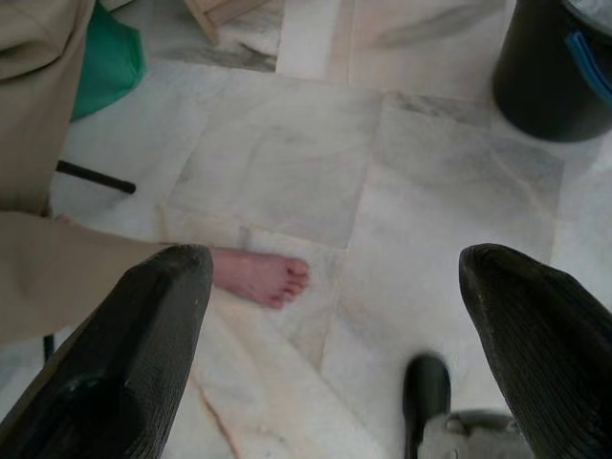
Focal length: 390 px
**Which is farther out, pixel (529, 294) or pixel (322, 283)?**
pixel (322, 283)

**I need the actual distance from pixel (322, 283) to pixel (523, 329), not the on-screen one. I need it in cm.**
62.0 cm

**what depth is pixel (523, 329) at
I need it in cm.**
7.3 cm

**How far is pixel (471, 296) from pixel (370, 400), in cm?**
59.8 cm

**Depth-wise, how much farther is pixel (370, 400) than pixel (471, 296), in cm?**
53.7 cm

